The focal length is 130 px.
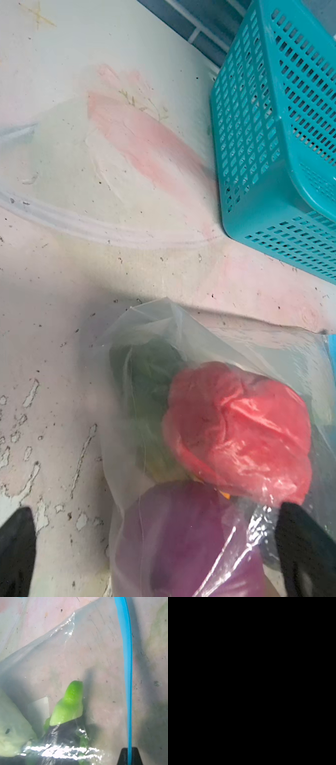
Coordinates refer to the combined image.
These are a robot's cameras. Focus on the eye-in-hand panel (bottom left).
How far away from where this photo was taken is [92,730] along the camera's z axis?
0.131 meters

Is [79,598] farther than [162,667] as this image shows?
Yes

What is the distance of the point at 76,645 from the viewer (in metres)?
0.153

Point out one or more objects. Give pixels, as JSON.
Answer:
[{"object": "blue zipper", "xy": [127, 636]}]

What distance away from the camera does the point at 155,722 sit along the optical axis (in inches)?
3.45

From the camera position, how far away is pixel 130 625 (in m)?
0.098

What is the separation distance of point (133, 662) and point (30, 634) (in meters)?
0.176

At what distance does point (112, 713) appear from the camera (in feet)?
0.384

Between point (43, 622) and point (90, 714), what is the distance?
0.457 feet

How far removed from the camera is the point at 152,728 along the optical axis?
0.293ft

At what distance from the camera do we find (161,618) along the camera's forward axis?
3.38 inches

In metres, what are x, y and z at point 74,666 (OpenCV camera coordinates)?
(-0.008, -0.014, 0.154)

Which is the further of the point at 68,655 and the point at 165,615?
the point at 68,655

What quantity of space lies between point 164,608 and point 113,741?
11.0 cm

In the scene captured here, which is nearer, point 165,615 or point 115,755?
point 165,615

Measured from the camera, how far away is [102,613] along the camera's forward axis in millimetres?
127

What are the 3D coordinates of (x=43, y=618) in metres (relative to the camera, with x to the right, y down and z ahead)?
(-0.049, -0.078, 0.205)

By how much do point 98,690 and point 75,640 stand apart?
0.199 feet
